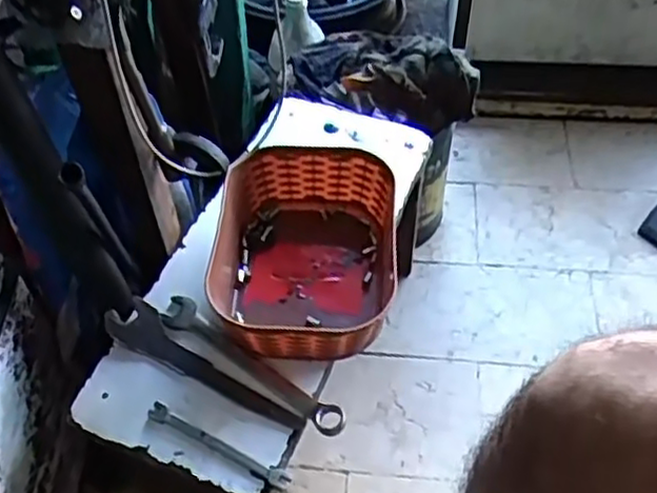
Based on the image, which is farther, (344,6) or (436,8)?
(436,8)

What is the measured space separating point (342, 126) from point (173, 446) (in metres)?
0.409

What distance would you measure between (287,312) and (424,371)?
0.293 m

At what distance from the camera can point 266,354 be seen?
2.081ft

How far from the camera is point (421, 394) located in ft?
2.895

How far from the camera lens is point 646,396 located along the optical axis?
336 millimetres

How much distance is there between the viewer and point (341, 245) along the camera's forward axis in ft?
2.364

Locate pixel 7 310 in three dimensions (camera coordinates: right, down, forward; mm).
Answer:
(-287, 57, 635)

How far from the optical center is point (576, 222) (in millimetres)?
1058

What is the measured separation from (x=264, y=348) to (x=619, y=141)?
78.7 centimetres

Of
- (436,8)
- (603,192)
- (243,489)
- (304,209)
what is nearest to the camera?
(243,489)

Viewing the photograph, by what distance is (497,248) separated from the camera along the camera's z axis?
1018mm

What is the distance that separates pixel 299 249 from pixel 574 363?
38.7 cm

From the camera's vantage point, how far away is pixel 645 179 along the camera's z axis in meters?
1.099

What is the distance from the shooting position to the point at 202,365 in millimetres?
640

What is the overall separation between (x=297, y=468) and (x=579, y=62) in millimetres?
811

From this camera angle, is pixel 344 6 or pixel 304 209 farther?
pixel 344 6

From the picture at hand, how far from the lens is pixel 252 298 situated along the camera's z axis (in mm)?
688

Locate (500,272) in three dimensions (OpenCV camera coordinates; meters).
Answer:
(0.235, 0.035, 0.995)

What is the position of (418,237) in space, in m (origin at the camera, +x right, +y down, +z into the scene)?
(0.125, -0.012, 1.007)

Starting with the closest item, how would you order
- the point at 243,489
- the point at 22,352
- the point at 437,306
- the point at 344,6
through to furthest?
the point at 243,489 < the point at 22,352 < the point at 437,306 < the point at 344,6

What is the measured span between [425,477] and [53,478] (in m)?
0.400

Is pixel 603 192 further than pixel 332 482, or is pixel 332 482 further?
pixel 603 192
